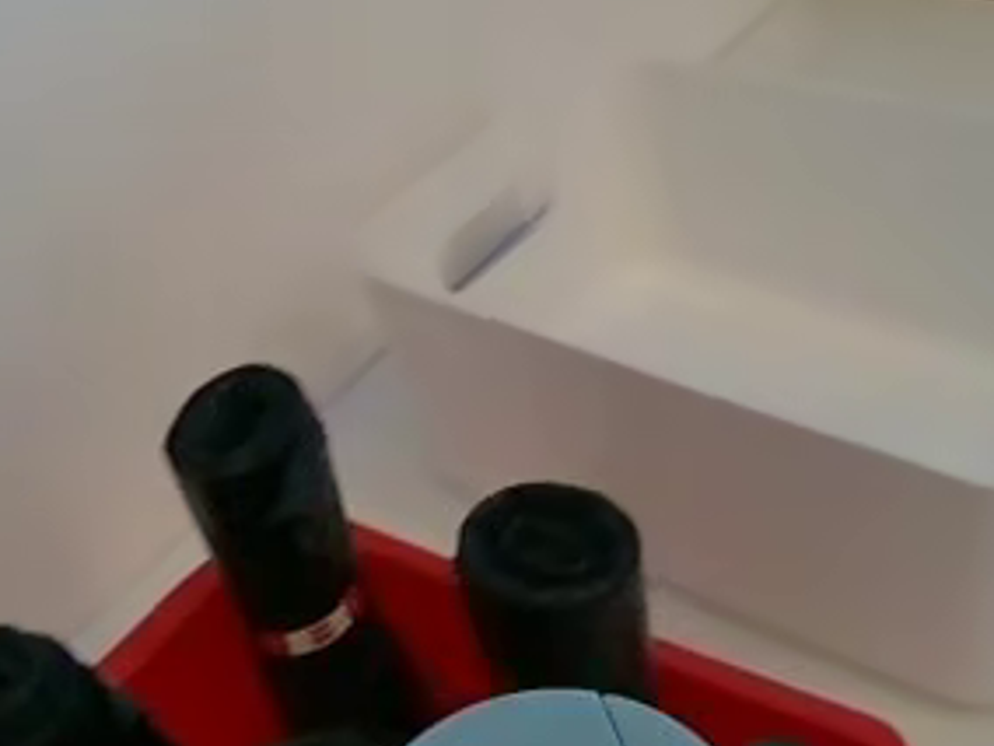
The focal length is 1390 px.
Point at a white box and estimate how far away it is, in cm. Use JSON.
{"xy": [876, 351], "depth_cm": 61.5}
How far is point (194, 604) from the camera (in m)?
0.472
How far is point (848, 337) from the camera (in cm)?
62.5
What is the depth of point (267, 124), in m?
0.582
